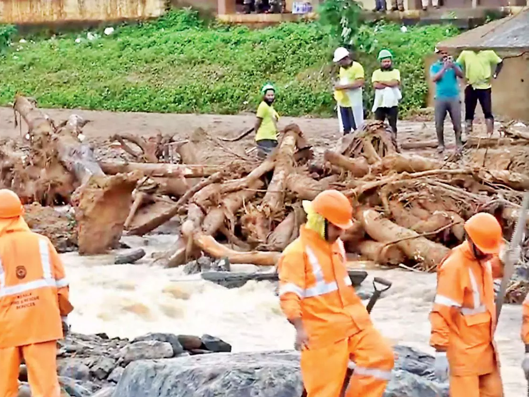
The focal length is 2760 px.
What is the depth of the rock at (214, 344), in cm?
2065.6
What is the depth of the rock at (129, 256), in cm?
2854.7
